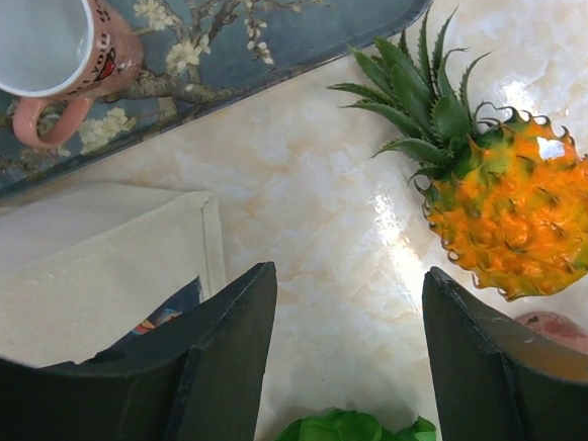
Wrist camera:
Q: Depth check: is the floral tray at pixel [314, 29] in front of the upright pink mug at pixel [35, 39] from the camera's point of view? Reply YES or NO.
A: NO
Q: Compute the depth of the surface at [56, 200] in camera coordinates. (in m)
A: approximately 0.301m
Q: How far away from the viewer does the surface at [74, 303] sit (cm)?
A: approximately 20.7cm
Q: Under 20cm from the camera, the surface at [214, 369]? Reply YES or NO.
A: YES
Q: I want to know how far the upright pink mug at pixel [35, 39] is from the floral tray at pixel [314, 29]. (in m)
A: approximately 0.165m
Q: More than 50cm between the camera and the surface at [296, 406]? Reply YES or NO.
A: NO
